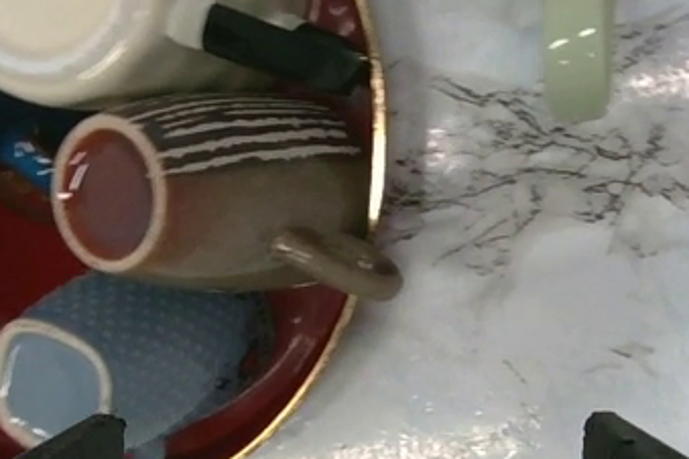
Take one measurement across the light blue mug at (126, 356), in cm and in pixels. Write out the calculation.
True size ≈ 6.3 cm
Endpoints: (55, 290), (194, 419)
Size in pixels = √((194 − 55)² + (419 − 290)²) = 190 px
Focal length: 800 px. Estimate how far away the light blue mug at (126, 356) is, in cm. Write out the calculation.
Depth = focal length × true size / size in pixels = 800 × 6.3 / 190 = 26.5 cm
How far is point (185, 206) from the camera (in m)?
0.208
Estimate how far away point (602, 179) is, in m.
0.265
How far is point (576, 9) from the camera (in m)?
0.184
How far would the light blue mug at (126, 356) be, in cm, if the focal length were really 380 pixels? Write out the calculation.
Depth = focal length × true size / size in pixels = 380 × 6.3 / 190 = 12.6 cm
